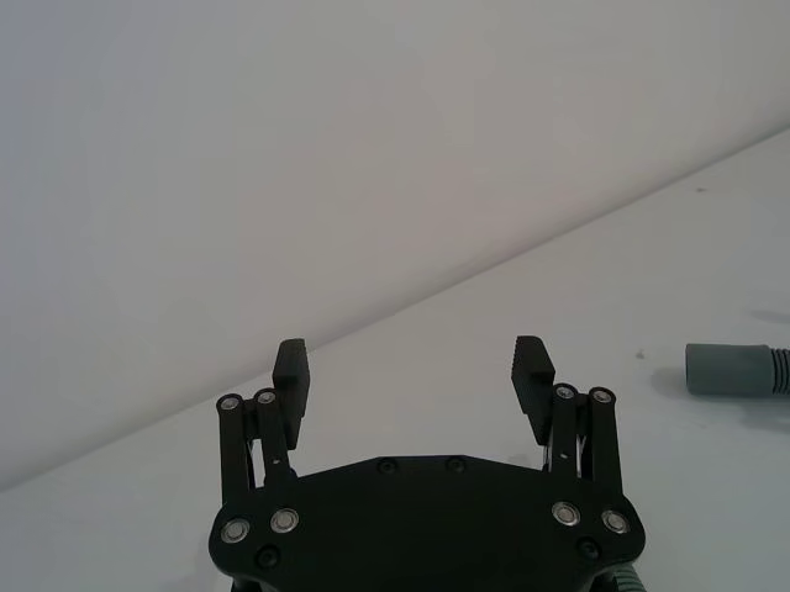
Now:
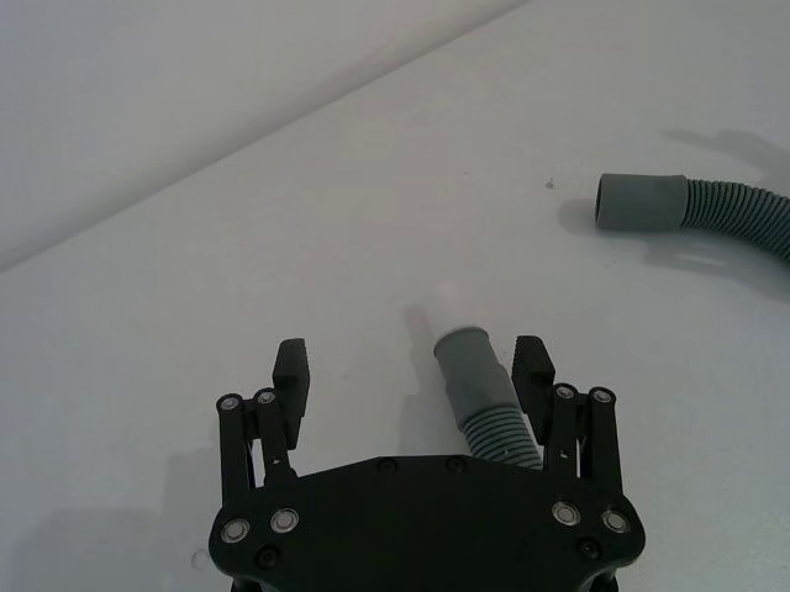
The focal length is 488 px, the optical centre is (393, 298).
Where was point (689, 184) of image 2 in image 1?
[773, 352]
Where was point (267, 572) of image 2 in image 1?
on the gripper
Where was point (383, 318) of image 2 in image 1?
hidden
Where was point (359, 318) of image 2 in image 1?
hidden
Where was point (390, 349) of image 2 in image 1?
hidden
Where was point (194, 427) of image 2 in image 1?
hidden
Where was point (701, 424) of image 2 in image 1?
out of view
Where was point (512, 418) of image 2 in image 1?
hidden
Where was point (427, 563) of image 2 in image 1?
on the gripper
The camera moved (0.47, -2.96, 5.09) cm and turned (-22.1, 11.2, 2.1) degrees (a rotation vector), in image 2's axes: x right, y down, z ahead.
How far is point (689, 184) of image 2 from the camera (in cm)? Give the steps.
Same point in image 1: (773, 352)
Lens distortion: small
Without the rotation = (773, 352) rotated by (22.1, -11.2, -2.1) degrees = (646, 153)
Disparity in x = 646 - 689 = -43 px
Pixels from centre = 646 - 393 = 253 px
Depth = (focal length * move right - pixels from centre * move ahead) / disparity = (488 * 0.47 - 253 * 5.09) / (-43) = (229.36 - 1287.77) / (-43) = -1058.41 / (-43) = 24.6 cm
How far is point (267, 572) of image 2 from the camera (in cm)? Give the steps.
Same point in image 1: it moves with the camera, so can't triangulate
Depth ~ 9.1 cm
